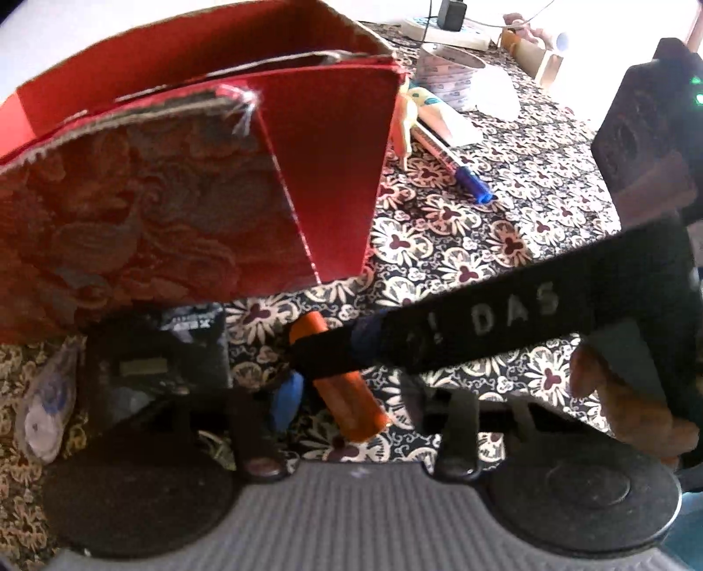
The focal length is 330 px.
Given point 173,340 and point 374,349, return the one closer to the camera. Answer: Point 374,349.
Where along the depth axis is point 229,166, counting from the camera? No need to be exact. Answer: Roughly 10 cm.
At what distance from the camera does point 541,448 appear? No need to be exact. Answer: Roughly 6 cm.
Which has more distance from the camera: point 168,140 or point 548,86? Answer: Point 548,86.
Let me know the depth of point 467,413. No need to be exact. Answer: Roughly 8 cm.
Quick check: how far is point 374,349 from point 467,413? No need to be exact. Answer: Roughly 4 cm.
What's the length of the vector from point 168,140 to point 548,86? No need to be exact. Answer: Roughly 69 cm.
